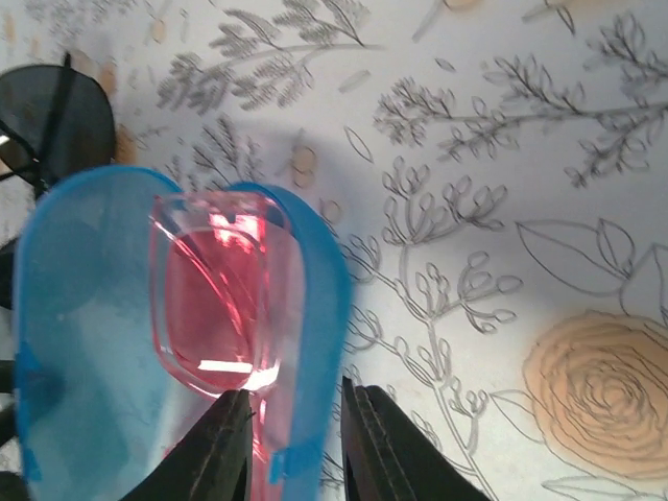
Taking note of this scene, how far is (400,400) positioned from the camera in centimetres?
14.1

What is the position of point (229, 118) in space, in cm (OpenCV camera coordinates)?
(-4.0, -5.1, 16.9)

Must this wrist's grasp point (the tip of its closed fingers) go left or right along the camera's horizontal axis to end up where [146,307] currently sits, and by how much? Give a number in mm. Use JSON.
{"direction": "left", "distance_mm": 58}

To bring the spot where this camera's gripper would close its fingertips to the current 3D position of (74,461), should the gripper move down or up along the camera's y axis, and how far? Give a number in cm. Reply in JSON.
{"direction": "down", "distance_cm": 3.8}

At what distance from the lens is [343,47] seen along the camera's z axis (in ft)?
0.450

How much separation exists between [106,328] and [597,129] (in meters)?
0.151

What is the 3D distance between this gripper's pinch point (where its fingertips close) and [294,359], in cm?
4.1

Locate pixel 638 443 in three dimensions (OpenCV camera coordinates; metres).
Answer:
(0.068, 0.044, 0.106)

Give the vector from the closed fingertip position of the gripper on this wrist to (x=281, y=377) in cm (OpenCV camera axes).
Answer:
(-1.0, 0.4, 4.2)

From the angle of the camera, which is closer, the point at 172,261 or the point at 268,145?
the point at 172,261

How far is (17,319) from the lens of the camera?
0.431 ft

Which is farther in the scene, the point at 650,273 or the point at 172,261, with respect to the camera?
the point at 172,261

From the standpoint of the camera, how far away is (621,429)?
108mm

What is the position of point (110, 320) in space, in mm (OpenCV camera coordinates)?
(-76, 24, 145)

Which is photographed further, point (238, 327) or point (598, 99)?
point (238, 327)

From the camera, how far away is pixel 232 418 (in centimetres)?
7.6

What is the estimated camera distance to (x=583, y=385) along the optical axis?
0.111 m

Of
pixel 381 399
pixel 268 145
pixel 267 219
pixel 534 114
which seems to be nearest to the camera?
pixel 381 399

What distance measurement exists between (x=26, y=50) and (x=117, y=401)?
24.4cm

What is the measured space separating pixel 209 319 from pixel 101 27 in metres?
0.170

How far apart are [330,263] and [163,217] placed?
2.14 inches

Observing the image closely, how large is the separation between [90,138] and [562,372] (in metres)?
0.226

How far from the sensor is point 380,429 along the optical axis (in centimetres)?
7.3

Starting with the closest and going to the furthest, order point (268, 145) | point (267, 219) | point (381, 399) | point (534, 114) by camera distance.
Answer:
point (381, 399) < point (534, 114) < point (267, 219) < point (268, 145)

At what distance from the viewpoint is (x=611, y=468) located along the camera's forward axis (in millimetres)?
110

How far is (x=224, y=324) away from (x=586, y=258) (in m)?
0.099

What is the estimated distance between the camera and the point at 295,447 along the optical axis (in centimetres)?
14.2
